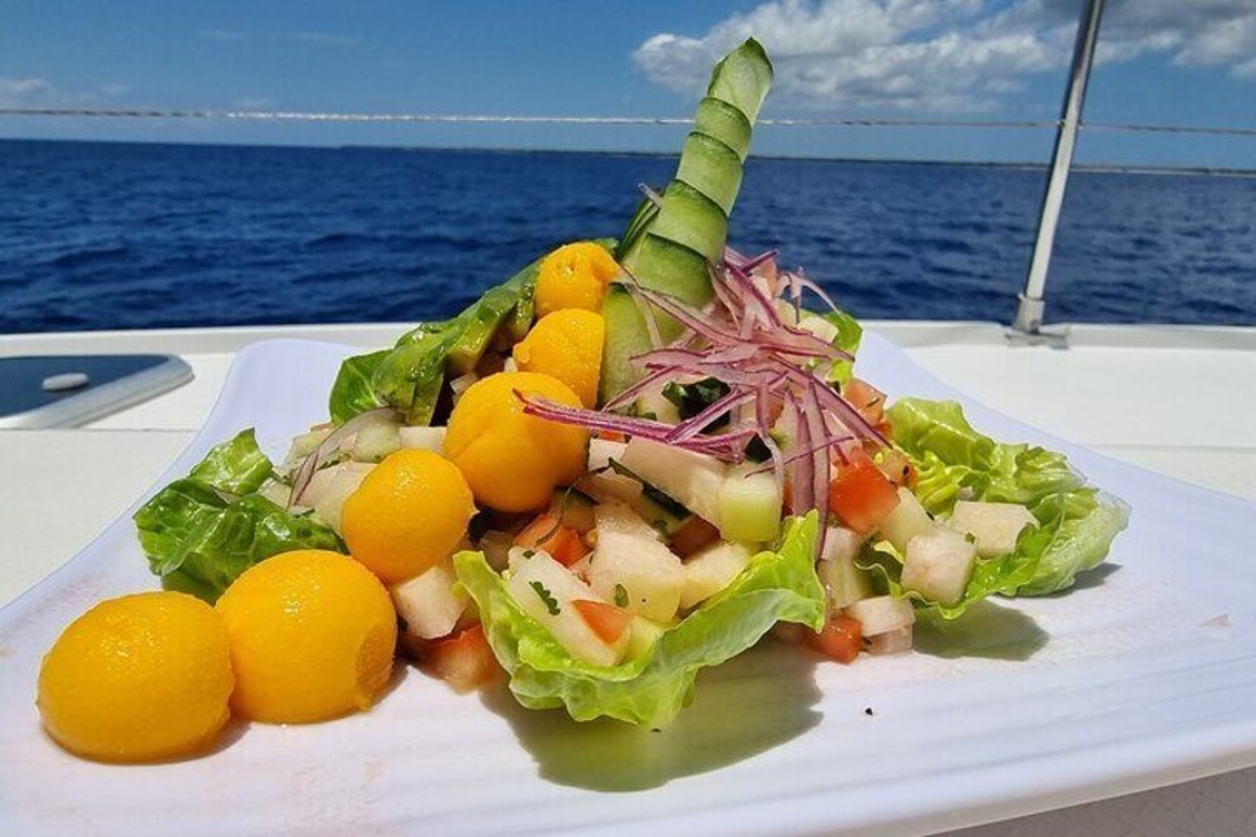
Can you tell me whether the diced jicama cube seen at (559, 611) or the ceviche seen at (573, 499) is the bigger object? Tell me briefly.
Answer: In real life, the ceviche.
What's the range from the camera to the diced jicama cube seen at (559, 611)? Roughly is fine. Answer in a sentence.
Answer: The diced jicama cube seen at (559, 611) sits about 0.25 metres away.
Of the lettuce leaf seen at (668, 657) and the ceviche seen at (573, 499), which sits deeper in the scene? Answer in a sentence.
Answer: The ceviche is the farther one.
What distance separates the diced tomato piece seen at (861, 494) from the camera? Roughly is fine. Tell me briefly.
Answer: Around 0.28 metres.
